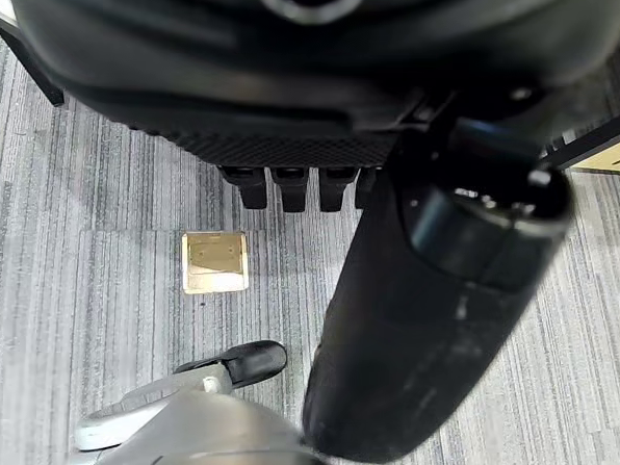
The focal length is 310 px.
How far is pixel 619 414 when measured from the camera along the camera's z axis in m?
0.702

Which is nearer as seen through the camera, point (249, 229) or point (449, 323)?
point (449, 323)

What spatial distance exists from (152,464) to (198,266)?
532 mm

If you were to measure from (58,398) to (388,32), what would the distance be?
71.3 cm

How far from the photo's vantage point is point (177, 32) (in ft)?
0.148

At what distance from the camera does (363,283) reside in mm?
60

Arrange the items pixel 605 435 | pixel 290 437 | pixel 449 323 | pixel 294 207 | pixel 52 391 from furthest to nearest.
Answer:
1. pixel 605 435
2. pixel 52 391
3. pixel 294 207
4. pixel 290 437
5. pixel 449 323

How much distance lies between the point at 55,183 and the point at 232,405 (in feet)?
2.143

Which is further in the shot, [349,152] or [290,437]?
[290,437]

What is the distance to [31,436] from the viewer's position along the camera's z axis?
50.5 centimetres

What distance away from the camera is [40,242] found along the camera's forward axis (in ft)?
1.872

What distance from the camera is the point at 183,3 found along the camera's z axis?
0.043m

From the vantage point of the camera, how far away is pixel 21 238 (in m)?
0.567

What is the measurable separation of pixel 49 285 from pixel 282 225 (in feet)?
1.385

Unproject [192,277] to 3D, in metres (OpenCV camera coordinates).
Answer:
(-0.220, 0.086, 0.598)

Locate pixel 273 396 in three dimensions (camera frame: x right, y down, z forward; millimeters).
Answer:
(-68, 307, 573)

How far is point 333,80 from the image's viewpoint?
50 millimetres
